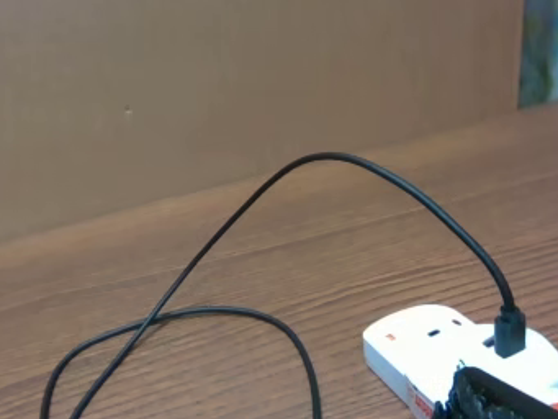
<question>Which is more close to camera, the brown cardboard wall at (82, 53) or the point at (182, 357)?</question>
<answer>point at (182, 357)</answer>
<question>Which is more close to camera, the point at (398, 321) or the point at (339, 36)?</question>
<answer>point at (398, 321)</answer>
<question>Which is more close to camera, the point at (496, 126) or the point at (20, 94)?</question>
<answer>point at (20, 94)</answer>
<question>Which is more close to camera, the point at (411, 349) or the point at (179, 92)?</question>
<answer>point at (411, 349)</answer>
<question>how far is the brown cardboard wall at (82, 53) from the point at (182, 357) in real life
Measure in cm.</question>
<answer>34.5</answer>
